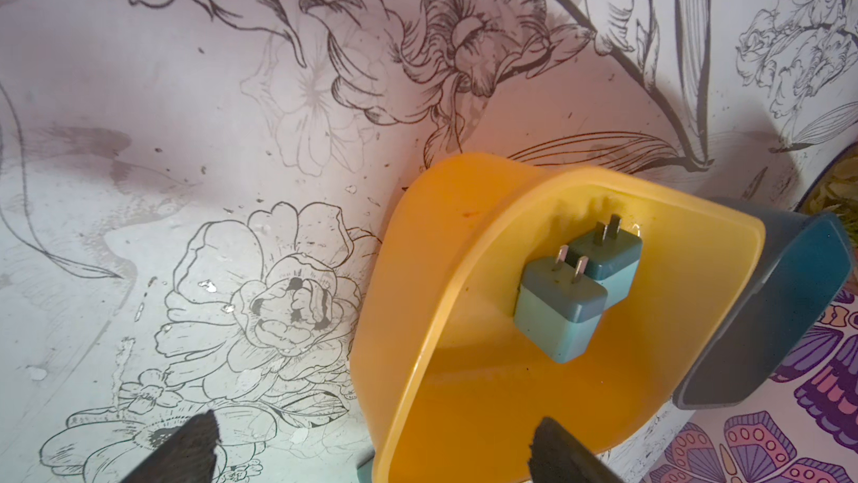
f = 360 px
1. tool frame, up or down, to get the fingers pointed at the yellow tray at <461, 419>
down
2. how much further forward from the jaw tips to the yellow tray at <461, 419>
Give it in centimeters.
8.2 cm
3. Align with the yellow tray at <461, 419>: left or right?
right
